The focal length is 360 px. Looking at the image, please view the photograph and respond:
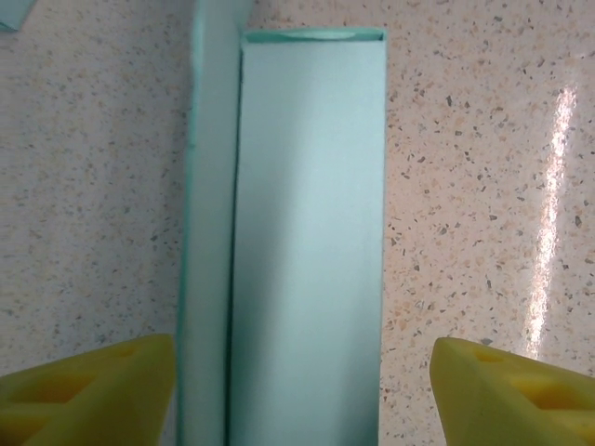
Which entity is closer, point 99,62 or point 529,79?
point 529,79

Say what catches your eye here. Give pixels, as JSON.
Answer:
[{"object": "paper box", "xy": [311, 232]}]

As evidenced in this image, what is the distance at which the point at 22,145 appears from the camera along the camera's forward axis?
0.245 metres

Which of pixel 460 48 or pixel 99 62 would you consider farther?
pixel 99 62

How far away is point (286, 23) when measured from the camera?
210mm

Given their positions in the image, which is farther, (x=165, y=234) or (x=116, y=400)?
(x=165, y=234)

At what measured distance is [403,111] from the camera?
19.3cm

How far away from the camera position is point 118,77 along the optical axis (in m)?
0.232

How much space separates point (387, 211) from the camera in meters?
0.192

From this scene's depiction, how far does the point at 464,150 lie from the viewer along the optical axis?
0.186m

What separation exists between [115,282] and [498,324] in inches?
8.60

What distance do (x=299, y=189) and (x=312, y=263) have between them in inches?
0.81

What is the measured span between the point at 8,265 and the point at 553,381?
0.299 metres

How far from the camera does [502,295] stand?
178 mm

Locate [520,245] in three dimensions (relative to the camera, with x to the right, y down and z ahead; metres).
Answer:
(0.110, 0.012, 0.178)

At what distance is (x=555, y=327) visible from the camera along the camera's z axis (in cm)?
17.3

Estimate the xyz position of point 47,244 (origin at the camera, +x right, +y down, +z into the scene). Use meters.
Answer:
(-0.165, 0.015, 0.236)
